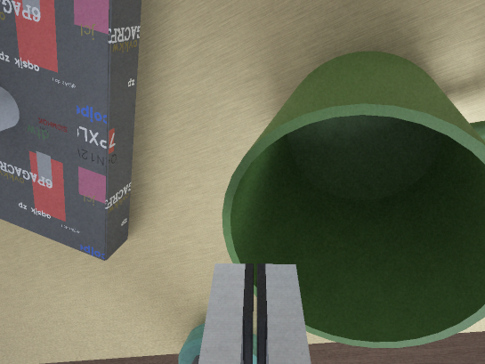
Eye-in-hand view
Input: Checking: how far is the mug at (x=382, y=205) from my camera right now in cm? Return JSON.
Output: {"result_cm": 20.6}
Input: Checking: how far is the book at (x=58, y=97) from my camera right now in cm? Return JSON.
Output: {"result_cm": 22.0}
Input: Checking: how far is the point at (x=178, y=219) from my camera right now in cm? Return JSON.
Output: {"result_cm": 27.4}
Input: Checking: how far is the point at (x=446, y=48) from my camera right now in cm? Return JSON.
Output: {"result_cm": 17.2}
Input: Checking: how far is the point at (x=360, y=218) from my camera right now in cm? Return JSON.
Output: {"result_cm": 20.0}
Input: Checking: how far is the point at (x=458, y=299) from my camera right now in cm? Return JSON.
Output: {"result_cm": 12.0}
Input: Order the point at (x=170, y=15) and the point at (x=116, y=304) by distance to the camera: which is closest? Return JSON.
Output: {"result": "point at (x=170, y=15)"}
